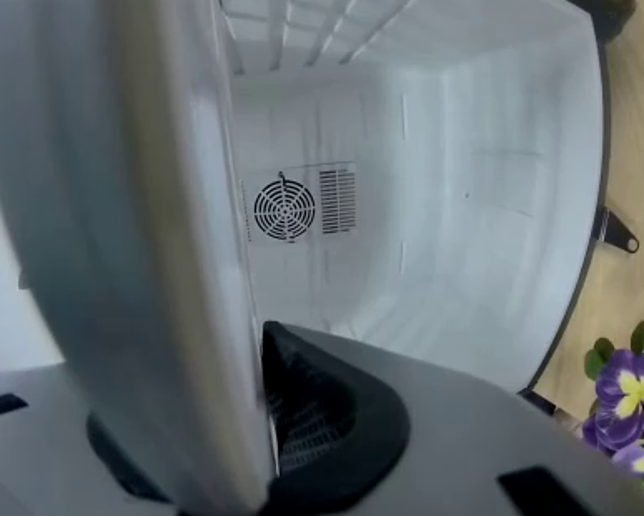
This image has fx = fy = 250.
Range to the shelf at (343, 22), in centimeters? 14.9 cm.
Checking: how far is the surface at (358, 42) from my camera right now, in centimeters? The surface at (358, 42) sits about 19.4 cm away.
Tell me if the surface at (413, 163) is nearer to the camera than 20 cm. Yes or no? no
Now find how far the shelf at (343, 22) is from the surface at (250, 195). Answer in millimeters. ~227 mm
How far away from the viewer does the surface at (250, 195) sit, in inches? Somewhere near 12.4 in.
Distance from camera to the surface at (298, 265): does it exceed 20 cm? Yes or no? yes
